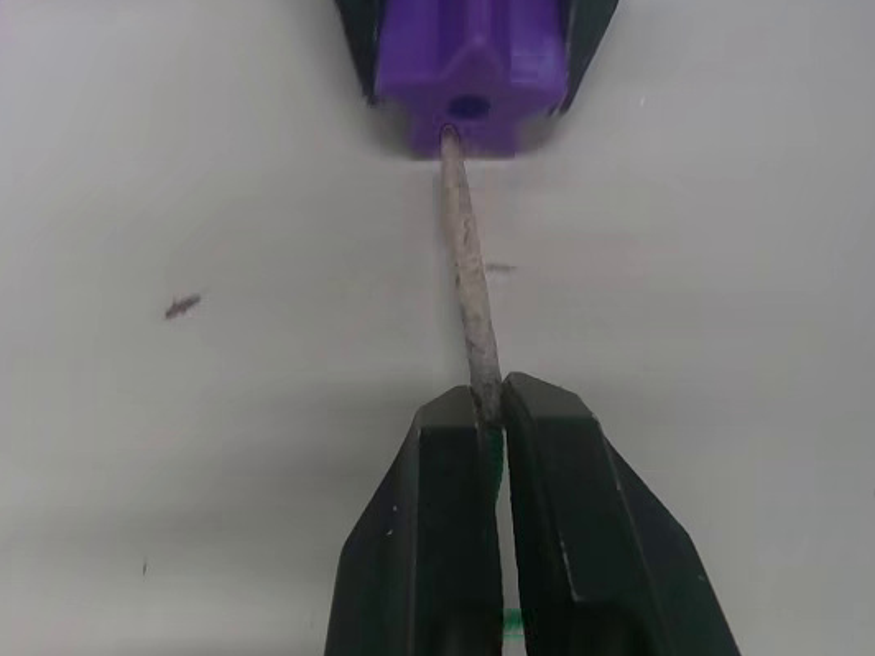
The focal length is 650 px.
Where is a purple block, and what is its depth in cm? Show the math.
Position in the image: (471, 48)
Edges: (379, 53), (564, 53)
Span in pixels = 564 - 379 = 185 px
Real span ≈ 3.0 cm
Depth = focal length × real span / span in pixels = 650 × 3.0 / 185 = 10.5 cm
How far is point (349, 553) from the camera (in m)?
0.069
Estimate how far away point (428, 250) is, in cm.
11.9
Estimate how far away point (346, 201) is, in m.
0.124
